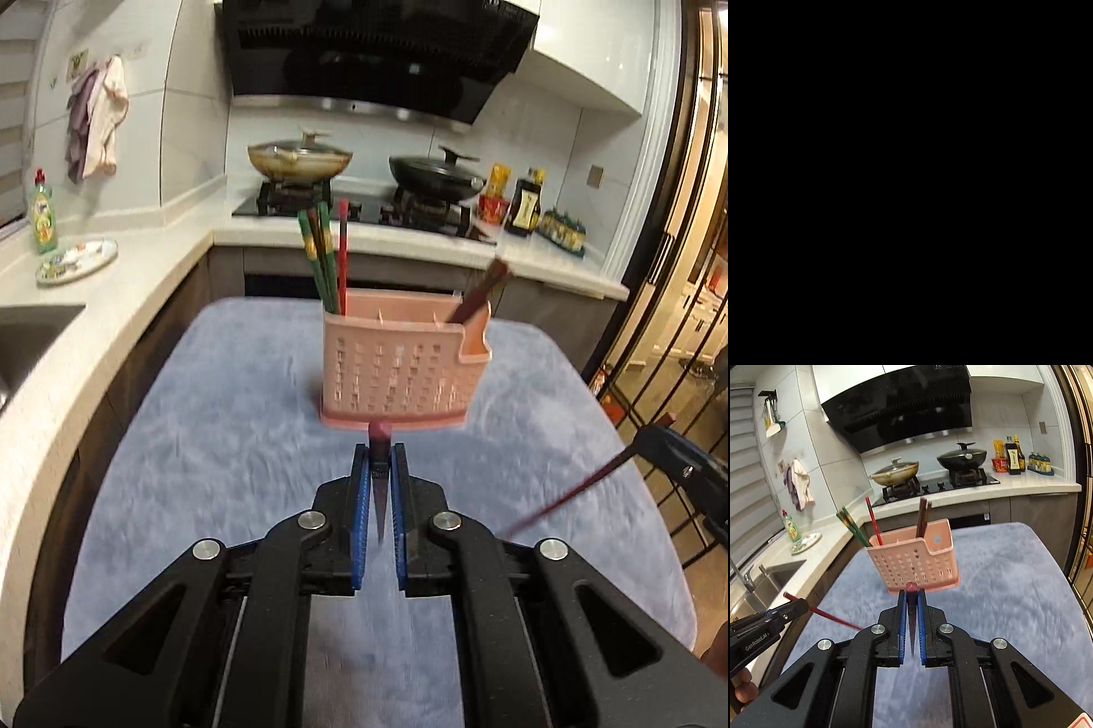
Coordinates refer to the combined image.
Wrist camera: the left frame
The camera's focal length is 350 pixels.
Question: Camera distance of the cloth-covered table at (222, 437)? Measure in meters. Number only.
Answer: 0.365

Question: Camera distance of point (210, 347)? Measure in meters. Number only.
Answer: 0.491

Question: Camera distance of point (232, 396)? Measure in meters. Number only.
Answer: 0.417

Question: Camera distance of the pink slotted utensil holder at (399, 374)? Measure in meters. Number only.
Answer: 0.359

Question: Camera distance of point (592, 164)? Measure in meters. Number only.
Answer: 1.030

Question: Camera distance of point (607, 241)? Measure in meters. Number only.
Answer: 1.014

